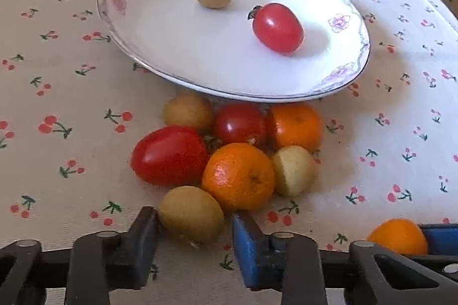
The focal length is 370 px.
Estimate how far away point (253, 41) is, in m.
0.25
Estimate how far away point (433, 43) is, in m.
0.30
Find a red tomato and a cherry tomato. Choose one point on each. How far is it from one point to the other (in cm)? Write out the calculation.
Red tomato: pixel (172, 154), depth ≈ 17.1 cm
Cherry tomato: pixel (238, 123), depth ≈ 18.6 cm
Difference across the image ≈ 3.5 cm
Depth difference = 18.6 - 17.1 = 1.5 cm
Straight-line distance = sqrt(difference across the image^2 + depth difference^2) = sqrt(3.5^2 + 1.5^2) = 3.8 cm
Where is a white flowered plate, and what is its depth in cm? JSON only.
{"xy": [211, 51], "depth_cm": 23.7}
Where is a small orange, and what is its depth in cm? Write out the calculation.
Location: (238, 177)
Opposite edges: (215, 152), (264, 202)
Size in the image = sqrt((264 - 215)^2 + (202 - 152)^2) = 70 px
Real size ≈ 3.3 cm
Depth = focal length * real size / size in the image = 370 * 3.3 / 70 = 17.4 cm
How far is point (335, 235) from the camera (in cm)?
18.2
